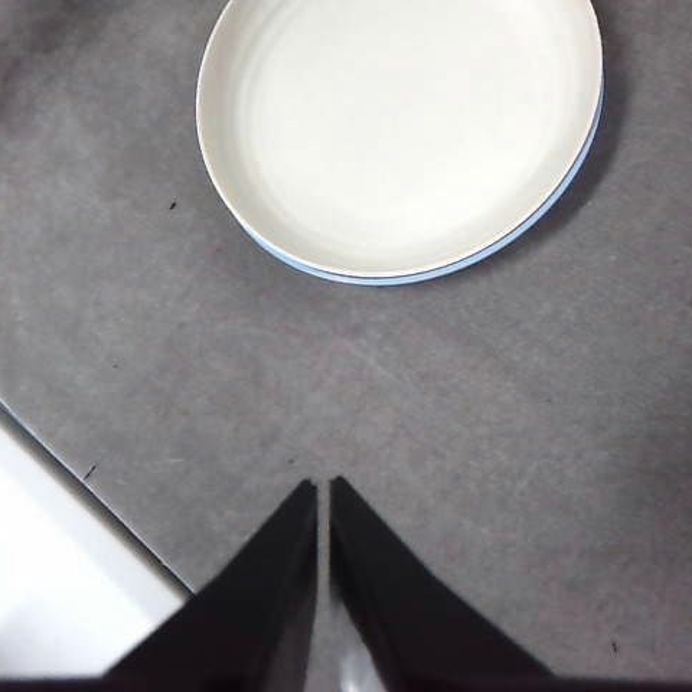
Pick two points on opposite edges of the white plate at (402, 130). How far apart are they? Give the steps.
Actual span ≈ 19.7 cm
Edges: (199, 142), (593, 142)
Span in pixels = 593 - 199 = 394 px
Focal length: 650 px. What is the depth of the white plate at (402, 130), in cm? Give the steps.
Distance = focal length · actual span / span in pixels = 650 · 19.7 / 394 = 32.5 cm
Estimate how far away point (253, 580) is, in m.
0.09
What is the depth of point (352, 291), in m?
0.34
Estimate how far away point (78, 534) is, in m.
0.35
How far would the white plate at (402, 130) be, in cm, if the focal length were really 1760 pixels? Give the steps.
Distance = focal length · actual span / span in pixels = 1760 · 19.7 / 394 = 88.0 cm
